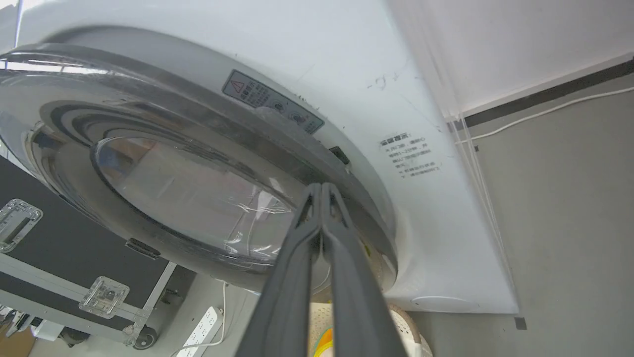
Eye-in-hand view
For the spot at pixel column 133, row 331 versus the spot at pixel column 446, row 208, closer to the camera is the spot at pixel column 446, row 208.
The range from the camera to the spot at pixel column 379, row 43 is 12.1 centimetres.
Of the spot at pixel column 580, row 29 and the spot at pixel column 499, row 100, the camera is closer to the spot at pixel column 580, row 29.
The depth of the spot at pixel column 374, row 73 is 13.3 centimetres.
Relative to the camera, the spot at pixel column 328, row 37 sits at a depth of 12.5 centimetres.
The estimated distance from the spot at pixel column 133, row 331 to the spot at pixel column 379, row 43 is 123.8 centimetres.
